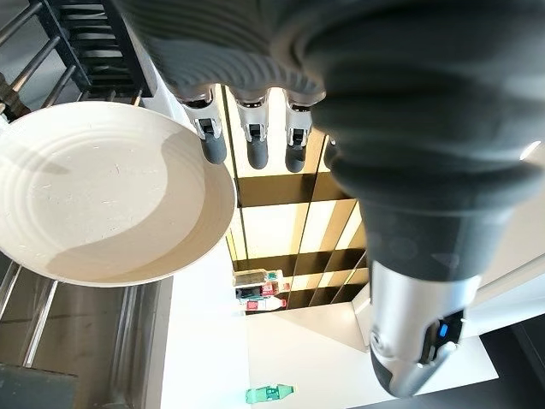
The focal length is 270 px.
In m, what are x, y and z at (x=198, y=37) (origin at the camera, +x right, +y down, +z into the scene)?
(-0.019, -0.044, 0.073)

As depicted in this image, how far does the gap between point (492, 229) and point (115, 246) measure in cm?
25.6

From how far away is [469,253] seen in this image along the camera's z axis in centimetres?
5.9

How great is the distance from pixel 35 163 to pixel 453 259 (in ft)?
1.023

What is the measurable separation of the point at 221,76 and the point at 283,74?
20mm

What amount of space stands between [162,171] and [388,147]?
10.54 inches

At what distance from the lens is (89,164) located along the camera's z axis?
0.264 m

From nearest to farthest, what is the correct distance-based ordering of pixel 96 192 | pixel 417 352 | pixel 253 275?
1. pixel 417 352
2. pixel 96 192
3. pixel 253 275

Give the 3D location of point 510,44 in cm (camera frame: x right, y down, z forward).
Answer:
(3.7, -2.5, 4.2)

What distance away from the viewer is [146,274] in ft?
0.707

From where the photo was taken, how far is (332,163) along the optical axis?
73 millimetres

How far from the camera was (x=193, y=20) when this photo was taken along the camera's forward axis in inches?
2.72

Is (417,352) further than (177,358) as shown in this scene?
No

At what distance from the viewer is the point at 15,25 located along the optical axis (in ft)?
0.869

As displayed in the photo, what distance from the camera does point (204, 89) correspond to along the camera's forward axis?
0.352ft

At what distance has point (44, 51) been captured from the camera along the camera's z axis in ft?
1.002

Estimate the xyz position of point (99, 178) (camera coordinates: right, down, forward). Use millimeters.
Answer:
(-165, -24, 262)

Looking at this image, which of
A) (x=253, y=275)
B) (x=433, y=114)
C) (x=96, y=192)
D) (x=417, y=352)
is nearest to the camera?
(x=433, y=114)

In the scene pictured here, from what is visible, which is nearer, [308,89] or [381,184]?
[381,184]

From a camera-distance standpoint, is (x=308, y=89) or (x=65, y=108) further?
(x=65, y=108)

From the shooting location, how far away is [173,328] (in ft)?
0.934

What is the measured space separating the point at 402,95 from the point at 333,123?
0.016 m

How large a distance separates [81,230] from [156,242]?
0.061 m
